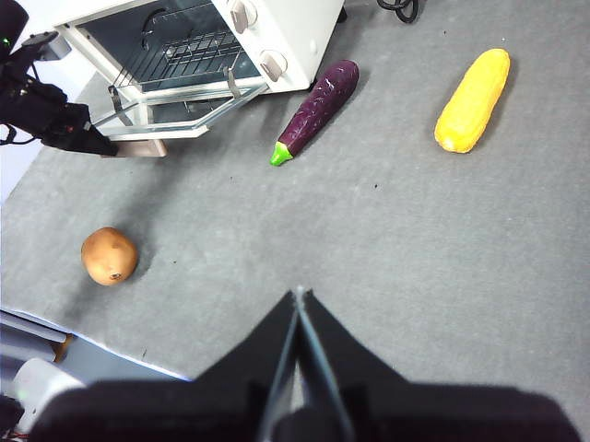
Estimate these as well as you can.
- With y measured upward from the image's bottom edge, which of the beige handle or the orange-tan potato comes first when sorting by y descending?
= the beige handle
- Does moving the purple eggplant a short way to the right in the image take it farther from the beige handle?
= yes
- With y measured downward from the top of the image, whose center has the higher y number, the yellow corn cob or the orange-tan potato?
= the orange-tan potato
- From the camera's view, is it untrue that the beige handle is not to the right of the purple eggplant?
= no
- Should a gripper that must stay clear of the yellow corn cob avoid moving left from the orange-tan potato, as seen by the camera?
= no
